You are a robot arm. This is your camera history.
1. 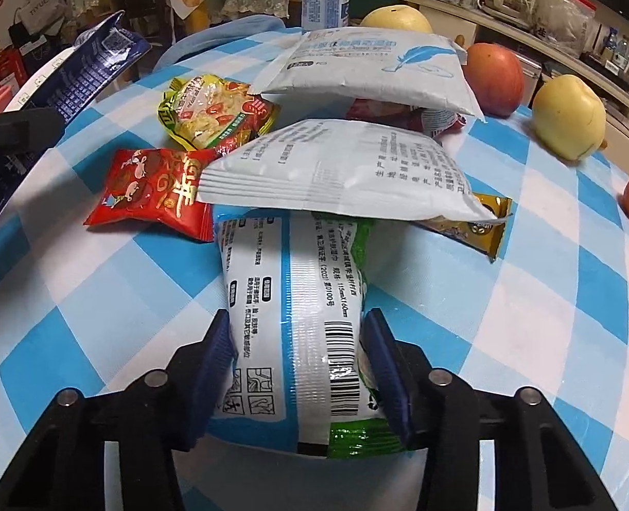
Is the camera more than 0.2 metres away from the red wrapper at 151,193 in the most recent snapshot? no
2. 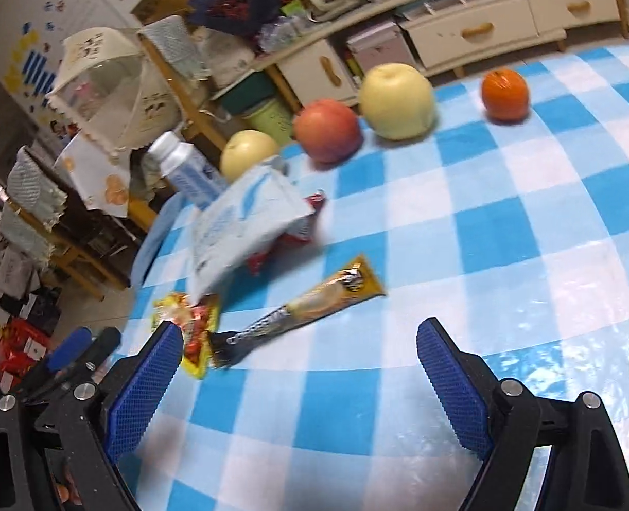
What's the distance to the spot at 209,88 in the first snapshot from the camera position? 0.176 metres
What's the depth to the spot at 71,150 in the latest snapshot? 1.008 metres
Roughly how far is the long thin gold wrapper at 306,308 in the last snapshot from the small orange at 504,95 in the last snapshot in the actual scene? 0.252 metres
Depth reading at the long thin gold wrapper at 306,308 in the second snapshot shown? 0.229 metres
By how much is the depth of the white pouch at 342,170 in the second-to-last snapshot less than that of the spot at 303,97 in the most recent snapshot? 1.170 metres
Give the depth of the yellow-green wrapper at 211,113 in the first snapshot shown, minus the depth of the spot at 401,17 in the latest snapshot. -0.785 metres
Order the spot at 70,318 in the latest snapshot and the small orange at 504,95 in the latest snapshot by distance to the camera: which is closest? the small orange at 504,95 in the latest snapshot
